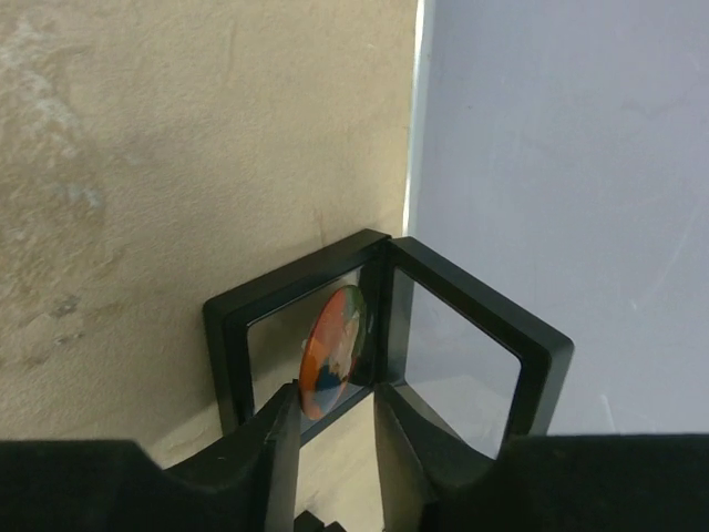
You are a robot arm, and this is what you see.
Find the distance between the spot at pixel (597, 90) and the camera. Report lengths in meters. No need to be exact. 0.17 m or so.
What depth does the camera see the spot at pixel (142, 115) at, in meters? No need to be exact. 0.10 m, roughly.
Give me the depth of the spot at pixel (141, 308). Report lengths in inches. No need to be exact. 5 in from the camera.
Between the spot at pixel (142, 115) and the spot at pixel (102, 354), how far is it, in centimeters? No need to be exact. approx 6 cm
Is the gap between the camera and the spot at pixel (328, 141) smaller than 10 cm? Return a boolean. False
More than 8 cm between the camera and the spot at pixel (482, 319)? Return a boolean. True
